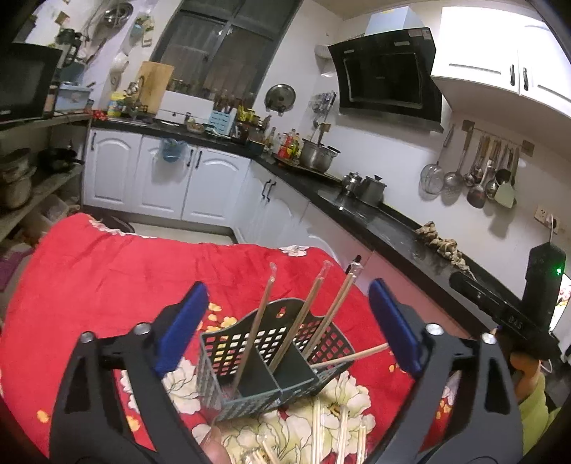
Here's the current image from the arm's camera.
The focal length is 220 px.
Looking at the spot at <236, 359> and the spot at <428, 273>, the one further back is the spot at <428, 273>.
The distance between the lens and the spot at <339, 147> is 1599 millimeters.
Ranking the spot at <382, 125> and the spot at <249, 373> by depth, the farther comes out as the spot at <382, 125>.
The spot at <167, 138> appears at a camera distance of 1216 millimeters.
